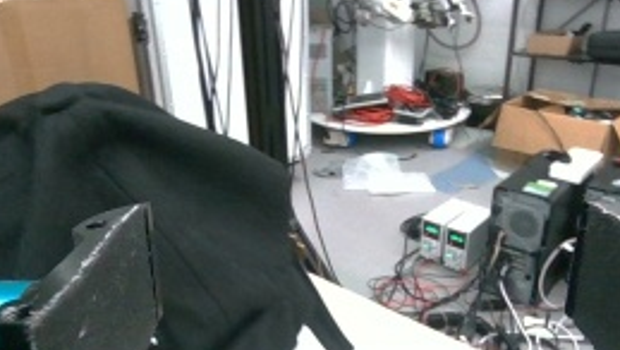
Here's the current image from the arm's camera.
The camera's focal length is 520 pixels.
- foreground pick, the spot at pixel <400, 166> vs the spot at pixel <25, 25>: the spot at pixel <25, 25>
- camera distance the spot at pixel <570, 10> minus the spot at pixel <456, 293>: 1.43 m
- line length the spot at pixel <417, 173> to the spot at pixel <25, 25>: 1.75 m
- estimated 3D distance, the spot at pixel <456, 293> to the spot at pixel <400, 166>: 1.15 m
